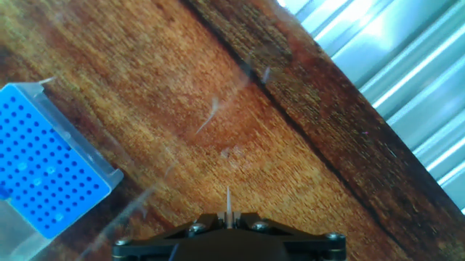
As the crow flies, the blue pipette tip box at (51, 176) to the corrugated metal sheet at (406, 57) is 12.8 inches.
